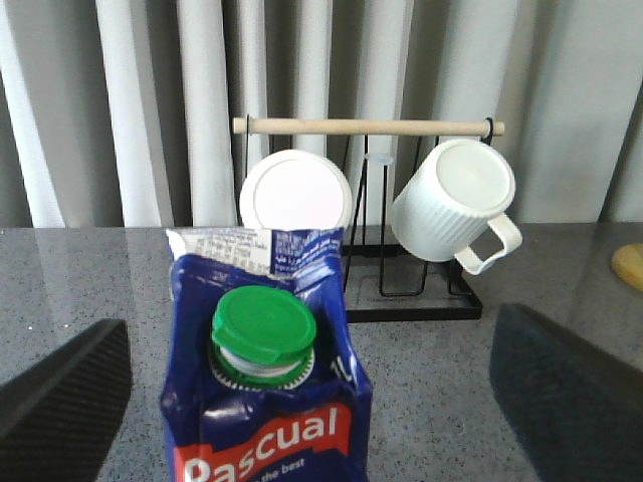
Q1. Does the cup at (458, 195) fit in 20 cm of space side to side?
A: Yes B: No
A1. A: Yes

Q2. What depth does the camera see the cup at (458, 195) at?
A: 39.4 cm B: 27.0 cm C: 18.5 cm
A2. A: 39.4 cm

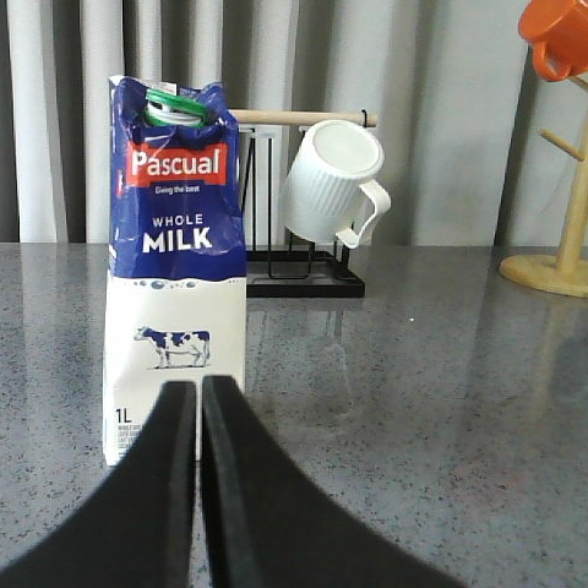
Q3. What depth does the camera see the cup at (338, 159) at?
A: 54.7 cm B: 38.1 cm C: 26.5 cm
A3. A: 54.7 cm

